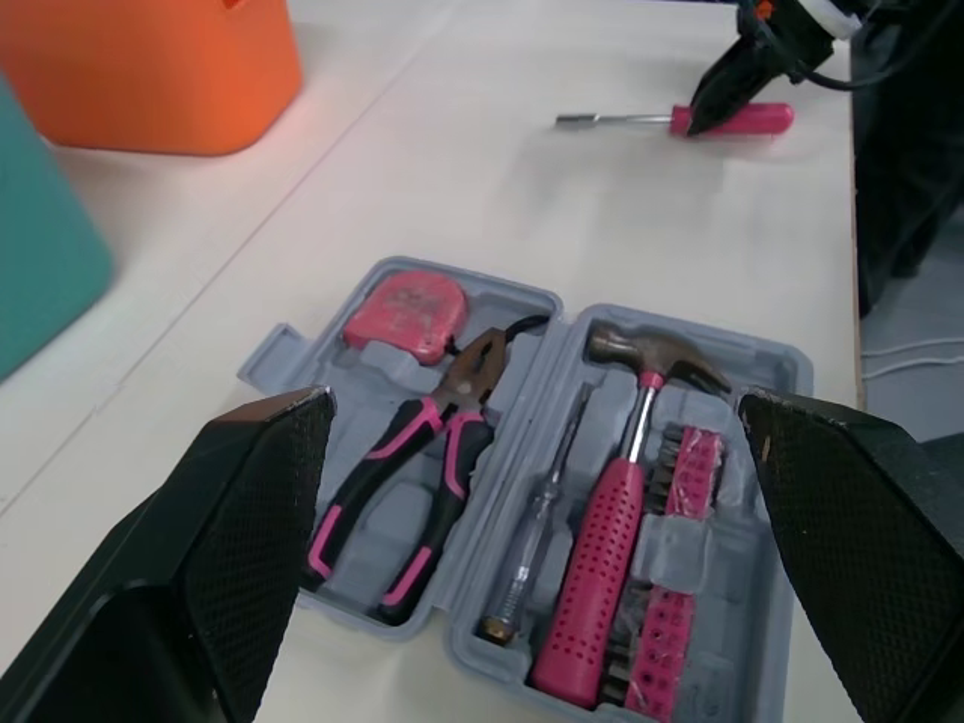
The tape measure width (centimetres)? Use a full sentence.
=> The real width of the tape measure is roughly 5.9 cm.
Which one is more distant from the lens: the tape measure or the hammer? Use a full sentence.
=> Of the tape measure and the hammer, the more remote from the camera is the tape measure.
